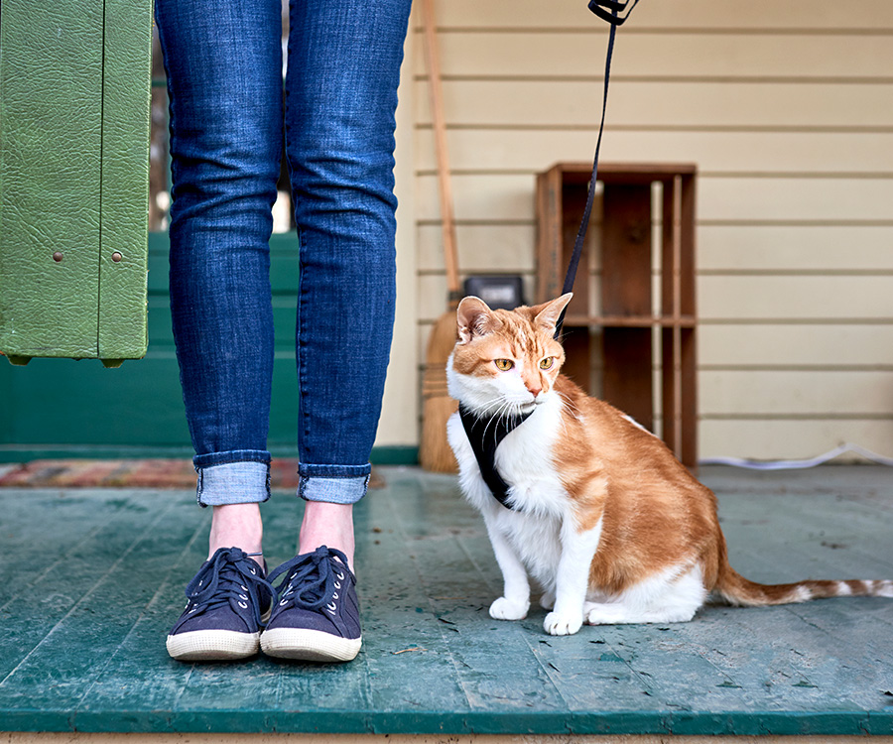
What does the navy sneaker at (315, 610) measure across in mm? Don't use digits.
Eighty-two millimetres

Not the pixel distance, the real one: how far is the white rubber sole at (309, 645) from the navy sneaker at (315, 610) in mm? Don't use digits.
Forty-one millimetres

What's the distance from my viewpoint to the white rubber sole at (309, 645) in mm? Don't use digits.
One thousand one hundred thirty-nine millimetres

